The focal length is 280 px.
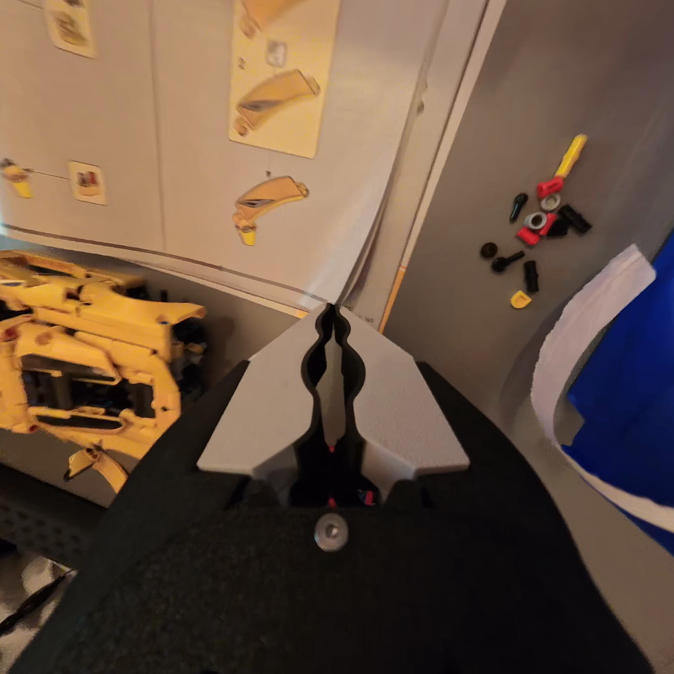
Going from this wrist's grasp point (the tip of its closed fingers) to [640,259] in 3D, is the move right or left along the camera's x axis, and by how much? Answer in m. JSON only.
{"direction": "right", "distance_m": 0.135}

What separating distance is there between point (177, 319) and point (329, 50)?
0.154m

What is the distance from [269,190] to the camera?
162 mm

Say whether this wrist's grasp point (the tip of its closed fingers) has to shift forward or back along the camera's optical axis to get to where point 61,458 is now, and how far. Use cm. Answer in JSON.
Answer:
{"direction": "forward", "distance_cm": 13.3}

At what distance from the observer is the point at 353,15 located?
0.129m

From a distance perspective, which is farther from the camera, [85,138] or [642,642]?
[642,642]

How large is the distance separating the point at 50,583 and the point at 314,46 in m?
0.595

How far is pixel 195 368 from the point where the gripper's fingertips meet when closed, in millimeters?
130

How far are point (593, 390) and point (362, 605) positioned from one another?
0.166 m

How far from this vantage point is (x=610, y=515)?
18.8 centimetres

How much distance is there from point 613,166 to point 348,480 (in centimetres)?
23.6

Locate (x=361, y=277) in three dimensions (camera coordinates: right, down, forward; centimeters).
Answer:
(1.4, -3.5, 16.9)

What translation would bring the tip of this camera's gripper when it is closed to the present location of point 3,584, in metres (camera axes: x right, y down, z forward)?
(-0.410, 0.321, 0.197)

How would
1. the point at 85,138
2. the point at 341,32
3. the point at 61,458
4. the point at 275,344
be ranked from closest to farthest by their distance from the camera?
1. the point at 275,344
2. the point at 341,32
3. the point at 85,138
4. the point at 61,458

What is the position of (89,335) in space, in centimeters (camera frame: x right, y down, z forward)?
(-14.1, -0.1, 16.1)

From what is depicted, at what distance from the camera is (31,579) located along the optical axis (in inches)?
14.00

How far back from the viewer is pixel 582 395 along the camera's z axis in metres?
0.152

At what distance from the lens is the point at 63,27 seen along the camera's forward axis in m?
0.133

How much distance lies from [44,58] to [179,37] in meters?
0.065

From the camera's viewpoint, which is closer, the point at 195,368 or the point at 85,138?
the point at 85,138

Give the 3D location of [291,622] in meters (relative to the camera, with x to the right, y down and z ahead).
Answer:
(-0.006, 0.040, 0.040)

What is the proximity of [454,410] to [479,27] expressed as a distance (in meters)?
0.164

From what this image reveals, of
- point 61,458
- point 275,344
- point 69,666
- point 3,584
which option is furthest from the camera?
point 3,584

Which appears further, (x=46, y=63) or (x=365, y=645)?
(x=46, y=63)

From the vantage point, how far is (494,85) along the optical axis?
0.129 m

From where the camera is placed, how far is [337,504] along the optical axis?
0.223 meters

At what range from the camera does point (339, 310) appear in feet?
0.422
